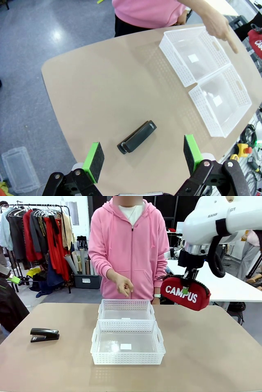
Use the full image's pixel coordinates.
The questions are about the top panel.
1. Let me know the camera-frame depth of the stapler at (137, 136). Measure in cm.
~37.8 cm.
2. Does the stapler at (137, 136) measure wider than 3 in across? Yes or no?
No.
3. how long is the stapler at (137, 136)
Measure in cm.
~12.1 cm.
